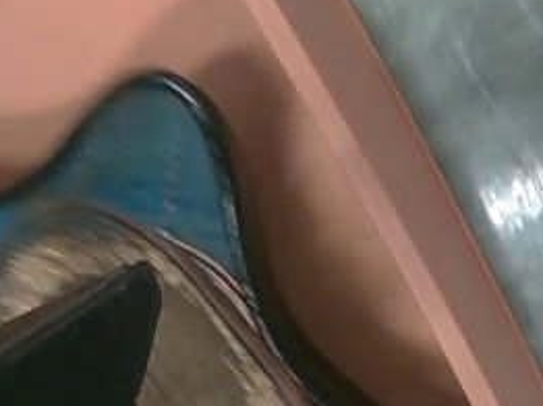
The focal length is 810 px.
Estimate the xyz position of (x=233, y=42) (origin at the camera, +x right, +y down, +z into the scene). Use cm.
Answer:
(-1.0, -4.4, 22.9)

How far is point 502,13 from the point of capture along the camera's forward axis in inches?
8.48

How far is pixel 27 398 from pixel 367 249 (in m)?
0.14

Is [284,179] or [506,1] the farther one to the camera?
[284,179]

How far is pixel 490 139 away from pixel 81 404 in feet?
0.48

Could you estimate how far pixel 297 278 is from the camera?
0.814 feet

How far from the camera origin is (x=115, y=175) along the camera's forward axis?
0.21m

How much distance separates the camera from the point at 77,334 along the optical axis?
12.3 centimetres

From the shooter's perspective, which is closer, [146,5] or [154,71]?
[154,71]

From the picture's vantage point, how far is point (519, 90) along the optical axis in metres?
0.22

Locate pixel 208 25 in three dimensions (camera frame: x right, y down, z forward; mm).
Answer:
(-17, -49, 230)

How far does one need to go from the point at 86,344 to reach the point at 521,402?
0.486 ft

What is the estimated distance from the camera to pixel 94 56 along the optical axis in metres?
0.25

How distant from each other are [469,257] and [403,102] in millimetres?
50

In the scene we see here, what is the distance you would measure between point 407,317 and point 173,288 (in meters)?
0.07

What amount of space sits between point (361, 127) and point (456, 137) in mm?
38

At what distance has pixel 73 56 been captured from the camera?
249 mm

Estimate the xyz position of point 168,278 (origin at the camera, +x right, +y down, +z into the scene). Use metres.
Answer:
(-0.027, 0.020, 0.227)

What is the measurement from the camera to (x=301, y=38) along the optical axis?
0.20m

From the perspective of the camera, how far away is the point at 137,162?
208mm

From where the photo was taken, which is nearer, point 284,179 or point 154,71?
point 154,71
